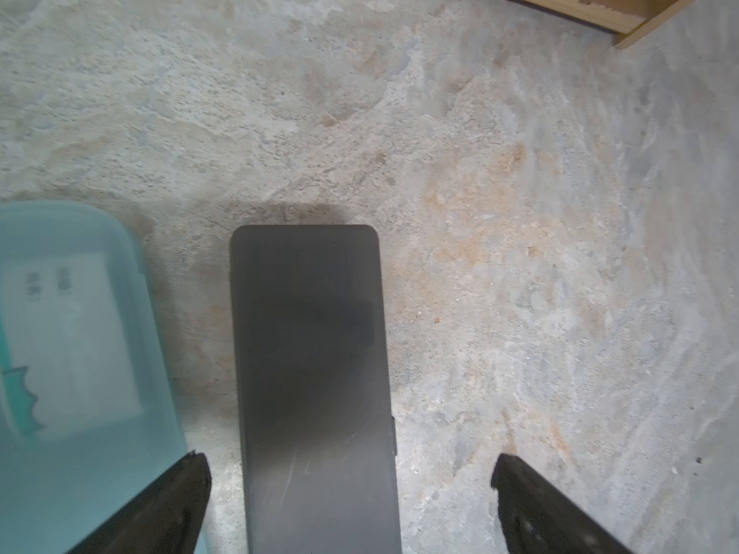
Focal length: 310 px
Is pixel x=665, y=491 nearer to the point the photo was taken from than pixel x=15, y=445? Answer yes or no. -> no
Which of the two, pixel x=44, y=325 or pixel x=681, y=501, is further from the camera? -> pixel x=681, y=501
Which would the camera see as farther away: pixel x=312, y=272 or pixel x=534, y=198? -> pixel x=534, y=198
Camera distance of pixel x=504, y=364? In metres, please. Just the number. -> 0.199
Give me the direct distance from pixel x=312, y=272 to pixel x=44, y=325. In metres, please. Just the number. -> 0.100
